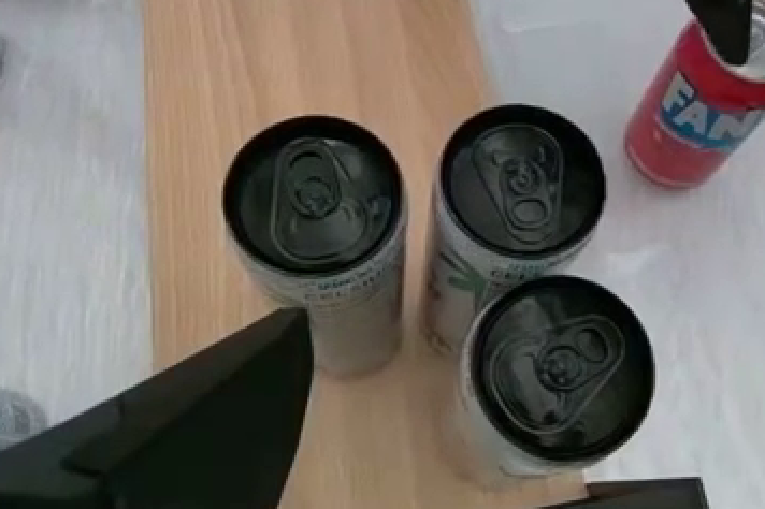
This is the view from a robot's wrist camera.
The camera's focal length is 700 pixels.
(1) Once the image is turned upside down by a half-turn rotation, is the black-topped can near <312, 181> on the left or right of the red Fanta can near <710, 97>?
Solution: right
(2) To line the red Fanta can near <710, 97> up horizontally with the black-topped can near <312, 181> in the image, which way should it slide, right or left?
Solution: left
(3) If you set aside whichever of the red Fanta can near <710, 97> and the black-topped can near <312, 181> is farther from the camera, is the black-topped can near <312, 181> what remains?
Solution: yes
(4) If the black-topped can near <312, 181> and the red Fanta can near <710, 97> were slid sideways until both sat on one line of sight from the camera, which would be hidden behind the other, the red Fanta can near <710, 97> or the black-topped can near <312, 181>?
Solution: the red Fanta can
